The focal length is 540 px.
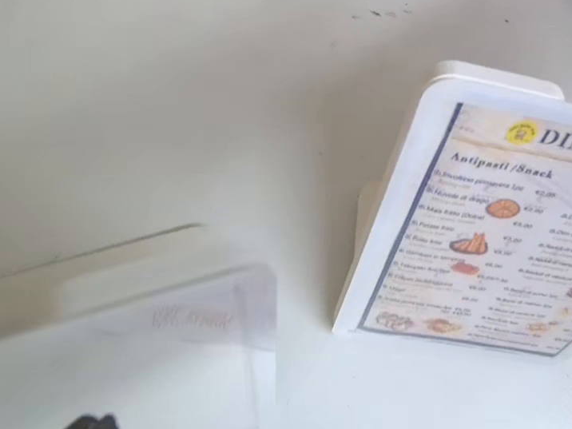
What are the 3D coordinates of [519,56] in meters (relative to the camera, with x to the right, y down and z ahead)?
(0.217, -0.137, 0.453)

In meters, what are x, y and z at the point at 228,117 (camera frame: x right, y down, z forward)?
(-0.041, -0.072, 0.417)

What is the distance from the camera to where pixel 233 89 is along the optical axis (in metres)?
0.42

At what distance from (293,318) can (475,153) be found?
194 mm

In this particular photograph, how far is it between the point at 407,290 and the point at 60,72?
0.29m

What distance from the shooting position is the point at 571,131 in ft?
0.66

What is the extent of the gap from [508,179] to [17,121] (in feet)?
1.11

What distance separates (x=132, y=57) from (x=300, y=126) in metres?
0.14

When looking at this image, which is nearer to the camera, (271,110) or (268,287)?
(268,287)

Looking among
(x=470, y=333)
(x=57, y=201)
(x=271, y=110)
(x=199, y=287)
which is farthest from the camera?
(x=271, y=110)

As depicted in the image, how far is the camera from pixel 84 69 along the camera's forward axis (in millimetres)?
421

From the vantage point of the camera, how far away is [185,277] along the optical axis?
0.531 feet

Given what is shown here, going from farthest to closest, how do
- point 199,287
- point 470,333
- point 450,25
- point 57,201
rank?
point 450,25 > point 57,201 > point 470,333 > point 199,287

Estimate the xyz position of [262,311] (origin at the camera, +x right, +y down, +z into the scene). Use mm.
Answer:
(-6, 31, 199)

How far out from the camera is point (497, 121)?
203mm

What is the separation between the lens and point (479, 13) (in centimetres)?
46.4

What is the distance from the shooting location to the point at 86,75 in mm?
420

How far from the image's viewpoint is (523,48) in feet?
1.50

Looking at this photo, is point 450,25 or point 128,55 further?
point 450,25

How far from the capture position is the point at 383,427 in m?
0.36

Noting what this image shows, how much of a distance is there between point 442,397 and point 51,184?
0.30 meters

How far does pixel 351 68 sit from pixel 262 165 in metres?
0.11
